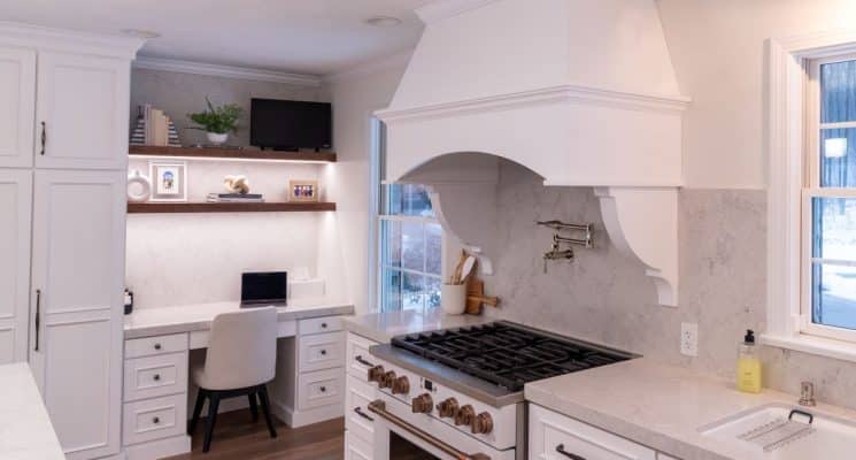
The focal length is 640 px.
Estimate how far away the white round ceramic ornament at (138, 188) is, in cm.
407.0
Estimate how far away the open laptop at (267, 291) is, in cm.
447.7
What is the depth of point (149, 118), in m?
4.039
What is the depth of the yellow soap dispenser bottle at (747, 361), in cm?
201.8
